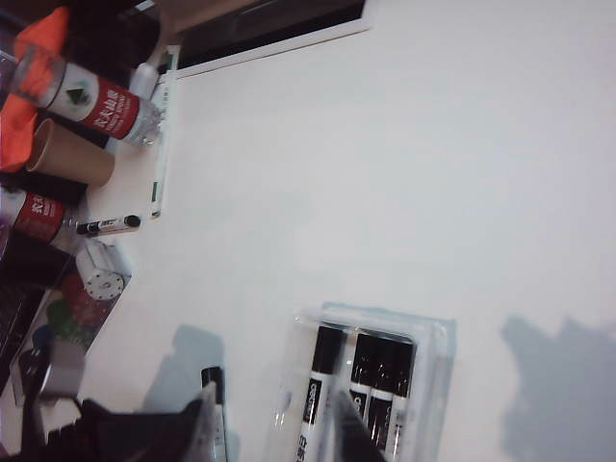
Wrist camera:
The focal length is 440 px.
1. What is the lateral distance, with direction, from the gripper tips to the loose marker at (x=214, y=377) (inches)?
left: 3.1
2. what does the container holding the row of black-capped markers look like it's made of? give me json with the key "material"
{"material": "clear plastic"}
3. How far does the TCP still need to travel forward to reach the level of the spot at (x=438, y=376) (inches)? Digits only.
4.7
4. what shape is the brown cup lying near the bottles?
a tapered cylinder
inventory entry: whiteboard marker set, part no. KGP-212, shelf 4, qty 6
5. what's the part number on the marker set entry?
KGP-212
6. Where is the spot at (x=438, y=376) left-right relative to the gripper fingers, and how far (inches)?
right: 3.2
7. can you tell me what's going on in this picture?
it's a close view of a white tabletop with black-and-white markers, some in a clear case, and water bottles, a brown cup and other clutter along the left side.
